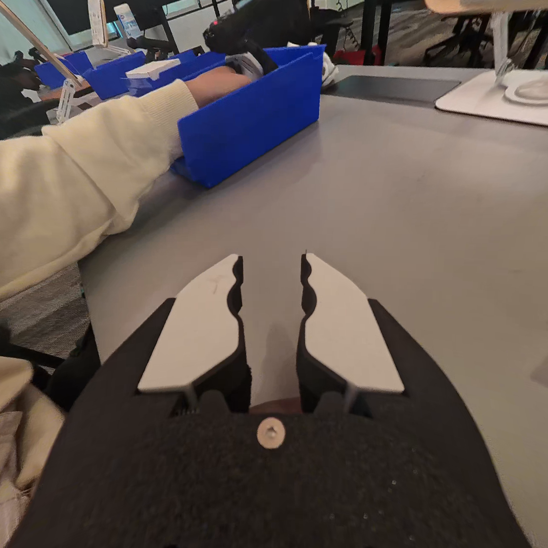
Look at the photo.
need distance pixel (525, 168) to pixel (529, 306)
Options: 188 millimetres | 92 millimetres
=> 188 millimetres
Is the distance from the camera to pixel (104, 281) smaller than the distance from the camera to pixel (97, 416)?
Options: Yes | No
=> No
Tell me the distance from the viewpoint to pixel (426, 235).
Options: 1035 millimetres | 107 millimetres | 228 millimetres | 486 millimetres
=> 228 millimetres
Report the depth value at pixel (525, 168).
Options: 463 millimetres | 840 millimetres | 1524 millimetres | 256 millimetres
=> 256 millimetres
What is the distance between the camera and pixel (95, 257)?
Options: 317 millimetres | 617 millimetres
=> 317 millimetres
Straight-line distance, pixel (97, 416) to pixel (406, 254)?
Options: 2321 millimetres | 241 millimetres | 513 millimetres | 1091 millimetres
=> 241 millimetres
